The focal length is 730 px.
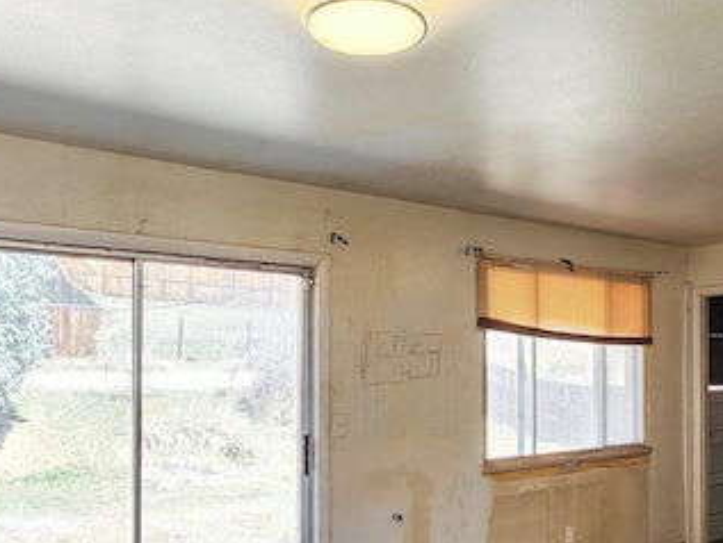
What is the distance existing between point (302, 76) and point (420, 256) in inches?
79.2

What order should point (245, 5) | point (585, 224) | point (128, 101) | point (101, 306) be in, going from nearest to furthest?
1. point (245, 5)
2. point (128, 101)
3. point (101, 306)
4. point (585, 224)

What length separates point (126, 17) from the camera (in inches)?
87.2

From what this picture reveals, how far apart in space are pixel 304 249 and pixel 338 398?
0.83 metres

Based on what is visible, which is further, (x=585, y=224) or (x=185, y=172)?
(x=585, y=224)

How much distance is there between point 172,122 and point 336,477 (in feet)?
6.65

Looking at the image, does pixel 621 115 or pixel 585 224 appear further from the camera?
pixel 585 224

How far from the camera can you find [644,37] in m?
2.26

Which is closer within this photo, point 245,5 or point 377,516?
point 245,5

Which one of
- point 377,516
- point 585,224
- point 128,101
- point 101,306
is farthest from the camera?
point 585,224

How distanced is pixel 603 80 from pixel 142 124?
1.80 m

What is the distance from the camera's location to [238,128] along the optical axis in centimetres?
317

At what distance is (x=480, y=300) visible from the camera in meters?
4.65

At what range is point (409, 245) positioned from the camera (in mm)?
4423

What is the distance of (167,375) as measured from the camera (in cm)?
358

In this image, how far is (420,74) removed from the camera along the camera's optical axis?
8.45 ft

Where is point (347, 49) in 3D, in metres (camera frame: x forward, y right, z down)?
(2.03, -0.03, -0.58)

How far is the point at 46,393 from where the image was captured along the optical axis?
3.29 metres

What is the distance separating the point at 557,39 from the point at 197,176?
6.65 feet

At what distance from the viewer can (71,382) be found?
3346mm

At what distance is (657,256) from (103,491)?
4461 millimetres

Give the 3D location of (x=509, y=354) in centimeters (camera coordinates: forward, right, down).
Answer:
(488, 101, 57)

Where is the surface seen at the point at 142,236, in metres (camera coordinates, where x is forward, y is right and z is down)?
(3.55, -1.02, -0.15)
